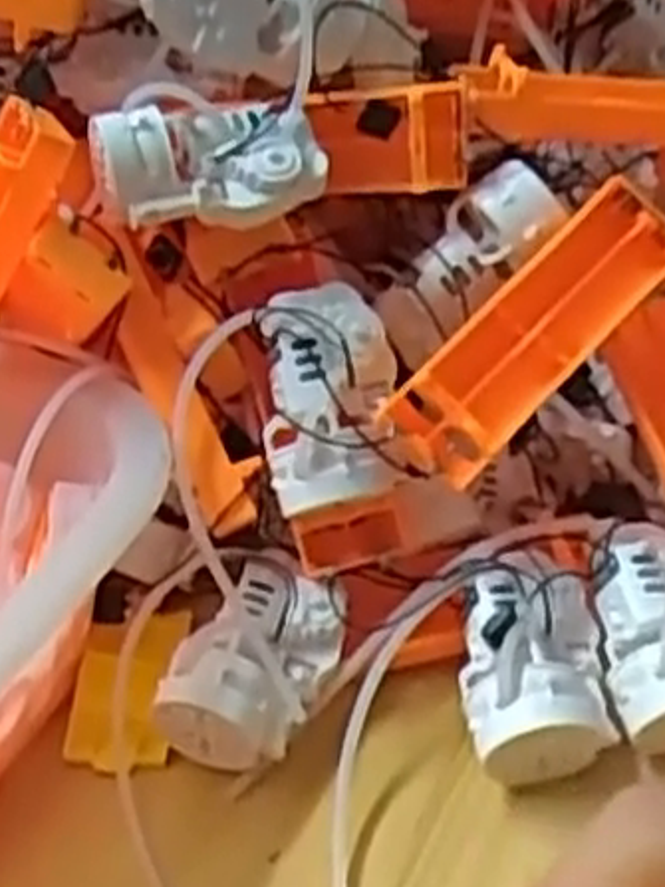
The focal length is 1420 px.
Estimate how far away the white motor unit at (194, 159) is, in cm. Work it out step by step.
Edges: (92, 166), (329, 166)
Physical size ≈ 7.3 cm
Size in pixels = 329 − 92 = 237 px
Depth = focal length × physical size / size in pixels = 1420 × 7.3 / 237 = 43.7 cm
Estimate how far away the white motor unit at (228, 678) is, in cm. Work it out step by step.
Edges: (306, 577), (191, 762)
Physical size ≈ 6.6 cm
Size in pixels = √((306 − 191)² + (762 − 577)²) = 218 px
Depth = focal length × physical size / size in pixels = 1420 × 6.6 / 218 = 43.0 cm
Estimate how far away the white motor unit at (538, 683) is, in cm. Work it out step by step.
Edges: (508, 555), (554, 781)
Physical size ≈ 6.8 cm
Size in pixels = √((554 − 508)² + (781 − 555)²) = 231 px
Depth = focal length × physical size / size in pixels = 1420 × 6.8 / 231 = 41.8 cm
